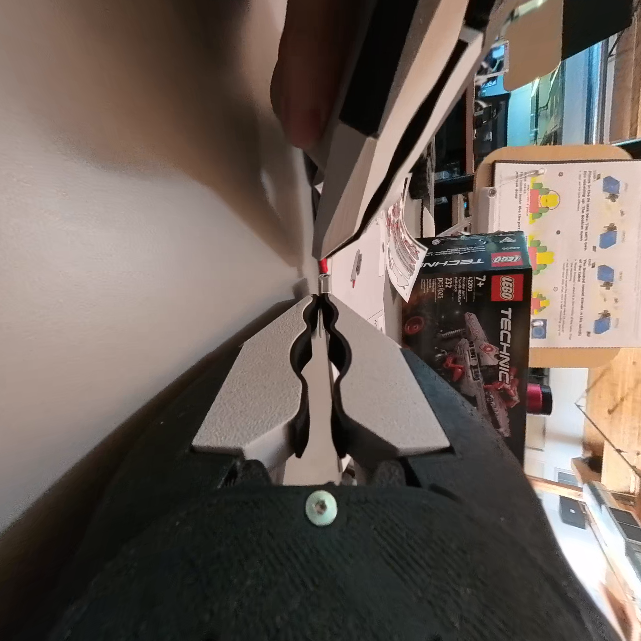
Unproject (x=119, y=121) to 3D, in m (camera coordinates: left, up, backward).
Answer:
(0.054, 0.054, -0.072)

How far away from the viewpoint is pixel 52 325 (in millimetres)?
61

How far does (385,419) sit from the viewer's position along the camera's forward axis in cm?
7.0

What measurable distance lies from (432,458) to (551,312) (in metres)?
0.498

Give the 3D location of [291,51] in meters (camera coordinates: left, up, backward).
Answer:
(0.010, 0.087, -0.087)

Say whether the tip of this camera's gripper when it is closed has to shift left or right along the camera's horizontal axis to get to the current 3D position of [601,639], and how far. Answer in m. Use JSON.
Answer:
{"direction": "right", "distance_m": 0.041}

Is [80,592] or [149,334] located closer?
[80,592]

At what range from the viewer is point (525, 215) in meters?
0.414

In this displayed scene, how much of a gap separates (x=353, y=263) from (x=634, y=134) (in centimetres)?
741.8

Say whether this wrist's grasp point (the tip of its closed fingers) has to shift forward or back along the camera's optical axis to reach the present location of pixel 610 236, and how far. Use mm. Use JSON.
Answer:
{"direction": "forward", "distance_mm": 261}

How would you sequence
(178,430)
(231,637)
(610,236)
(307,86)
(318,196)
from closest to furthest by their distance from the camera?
(231,637)
(178,430)
(307,86)
(318,196)
(610,236)

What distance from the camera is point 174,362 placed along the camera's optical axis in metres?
0.087

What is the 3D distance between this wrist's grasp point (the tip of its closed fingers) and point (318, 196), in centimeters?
6.0

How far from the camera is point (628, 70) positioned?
467.9 centimetres

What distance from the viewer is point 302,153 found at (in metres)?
0.150

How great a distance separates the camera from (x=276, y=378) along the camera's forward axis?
8.2 centimetres

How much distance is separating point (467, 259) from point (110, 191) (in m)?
0.362

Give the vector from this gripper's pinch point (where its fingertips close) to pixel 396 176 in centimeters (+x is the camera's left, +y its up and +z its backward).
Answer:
(-3.4, 5.0, 3.3)

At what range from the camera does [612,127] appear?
4.783 metres

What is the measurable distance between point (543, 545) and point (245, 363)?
8.0cm

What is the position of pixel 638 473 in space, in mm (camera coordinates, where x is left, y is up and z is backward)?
(-4712, -2275, -3989)

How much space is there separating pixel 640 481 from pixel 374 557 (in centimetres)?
666.4

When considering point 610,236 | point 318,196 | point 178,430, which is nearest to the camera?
point 178,430

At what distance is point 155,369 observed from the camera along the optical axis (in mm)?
82

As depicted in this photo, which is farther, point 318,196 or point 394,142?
point 318,196

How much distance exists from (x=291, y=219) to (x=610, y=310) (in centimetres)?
54.6

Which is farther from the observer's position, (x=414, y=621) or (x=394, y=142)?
(x=394, y=142)
